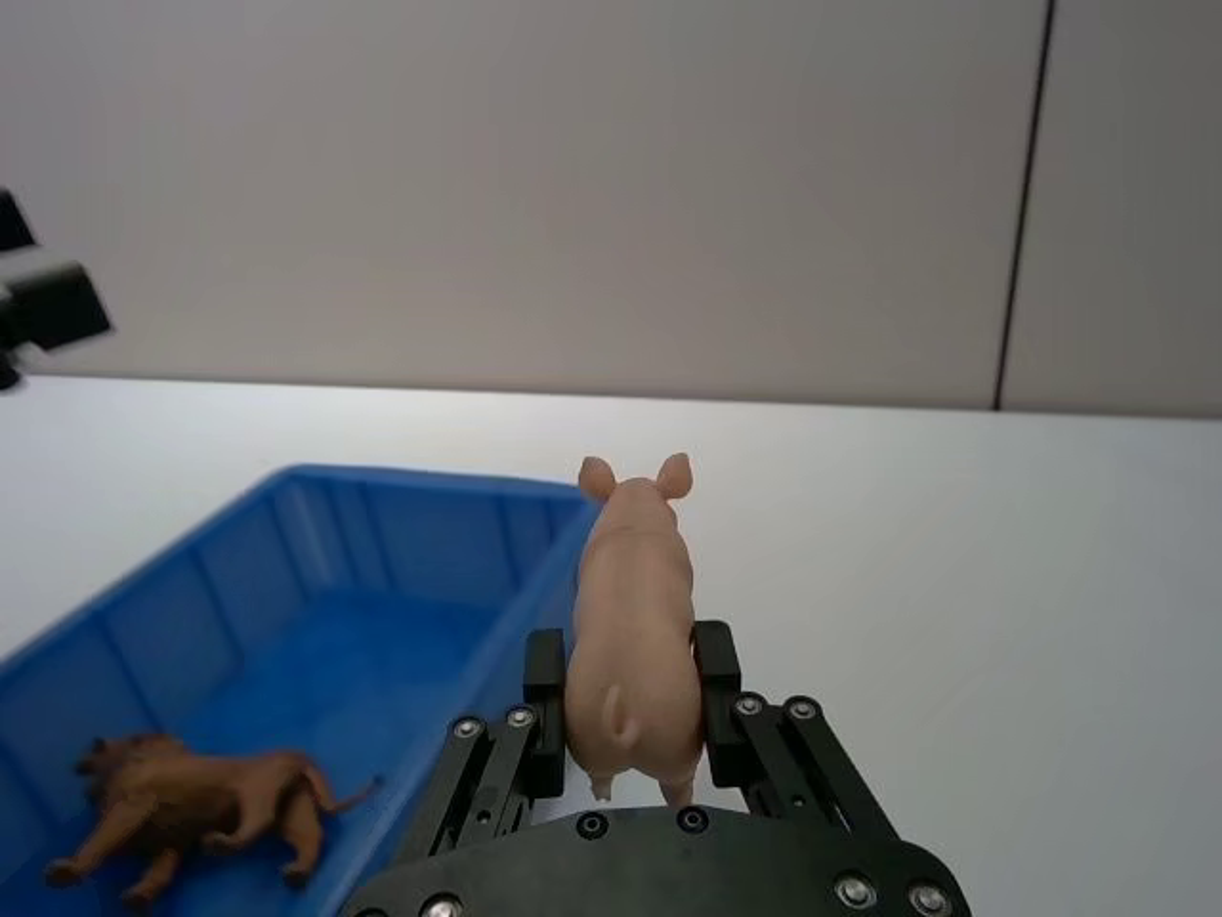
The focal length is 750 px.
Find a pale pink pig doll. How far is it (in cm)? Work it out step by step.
Location: (632, 621)
Edges: (571, 633), (689, 629)
Span in pixels = sqrt((689 - 571)^2 + (633 - 629)^2) = 118 px
Actual span ≈ 2.6 cm
Depth = focal length * actual span / span in pixels = 750 * 2.6 / 118 = 16.5 cm
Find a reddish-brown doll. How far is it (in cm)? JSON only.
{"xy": [191, 803], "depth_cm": 25.1}
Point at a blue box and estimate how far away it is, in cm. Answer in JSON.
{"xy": [459, 526], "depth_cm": 35.1}
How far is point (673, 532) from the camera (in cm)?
18.4
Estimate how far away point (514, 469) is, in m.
0.502
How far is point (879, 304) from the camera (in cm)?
50.0
